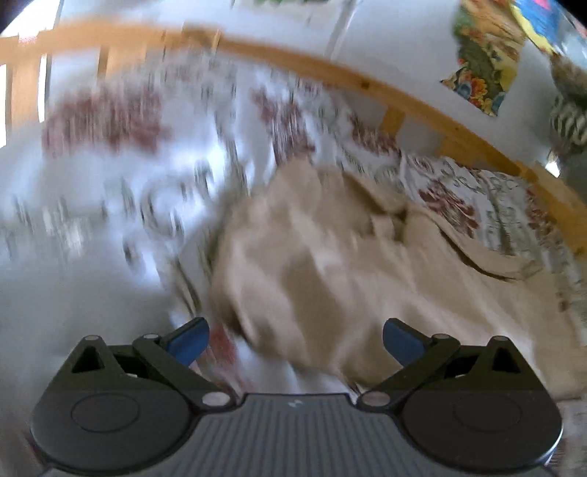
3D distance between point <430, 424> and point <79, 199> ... 21.1 cm.
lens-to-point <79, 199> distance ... 13.7 cm.
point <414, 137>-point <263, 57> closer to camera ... Point <263, 57>.
